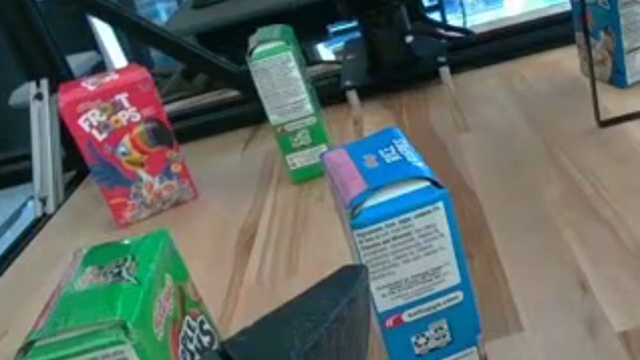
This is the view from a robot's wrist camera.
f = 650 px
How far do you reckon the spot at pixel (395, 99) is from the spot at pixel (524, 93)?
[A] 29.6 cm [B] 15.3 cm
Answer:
B
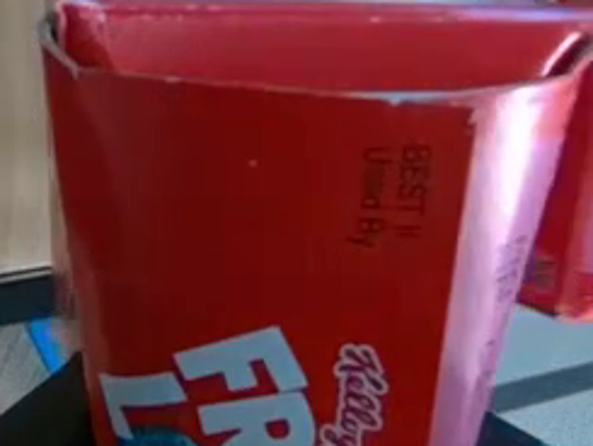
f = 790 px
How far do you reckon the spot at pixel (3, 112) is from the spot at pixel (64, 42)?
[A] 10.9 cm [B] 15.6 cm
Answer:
B
